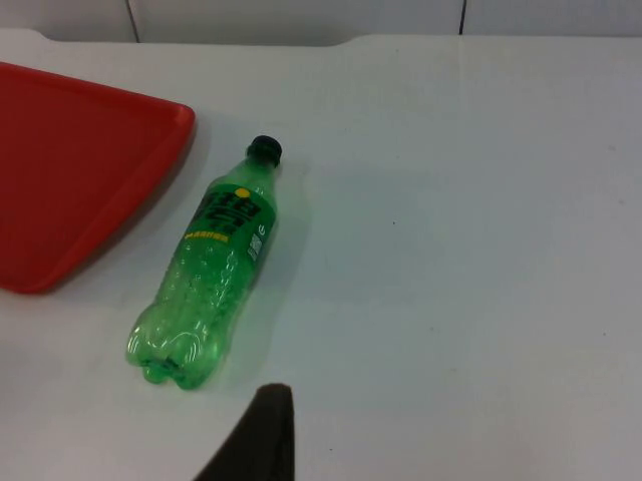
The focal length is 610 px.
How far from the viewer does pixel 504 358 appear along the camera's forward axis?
0.44 m

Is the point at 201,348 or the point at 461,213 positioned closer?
the point at 201,348

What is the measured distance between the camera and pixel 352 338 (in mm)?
455

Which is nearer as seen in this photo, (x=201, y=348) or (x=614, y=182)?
(x=201, y=348)

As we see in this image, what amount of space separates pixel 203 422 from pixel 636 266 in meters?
0.35

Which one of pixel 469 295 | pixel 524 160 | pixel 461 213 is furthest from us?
pixel 524 160

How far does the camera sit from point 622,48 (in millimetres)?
692

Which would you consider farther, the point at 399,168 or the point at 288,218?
the point at 399,168

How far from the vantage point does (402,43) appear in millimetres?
719

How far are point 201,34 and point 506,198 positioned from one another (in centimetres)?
43.4

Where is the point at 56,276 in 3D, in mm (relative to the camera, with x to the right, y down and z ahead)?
(-207, 14, 484)

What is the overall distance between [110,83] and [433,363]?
48.5 centimetres

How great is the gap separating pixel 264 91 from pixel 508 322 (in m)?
0.37

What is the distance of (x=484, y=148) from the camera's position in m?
0.59

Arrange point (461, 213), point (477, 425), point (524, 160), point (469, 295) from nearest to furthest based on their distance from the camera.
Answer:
point (477, 425)
point (469, 295)
point (461, 213)
point (524, 160)

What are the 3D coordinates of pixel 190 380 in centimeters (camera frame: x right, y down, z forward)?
(-8.8, 8.3, 41.5)

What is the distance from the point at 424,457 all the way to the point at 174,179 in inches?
13.45

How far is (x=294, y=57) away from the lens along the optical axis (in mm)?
709

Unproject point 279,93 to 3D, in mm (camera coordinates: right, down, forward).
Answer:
(-44, -178, 663)

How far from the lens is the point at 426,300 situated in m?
0.47

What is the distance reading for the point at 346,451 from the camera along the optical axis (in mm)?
398

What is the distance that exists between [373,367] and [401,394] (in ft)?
0.09

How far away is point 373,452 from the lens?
0.40 metres
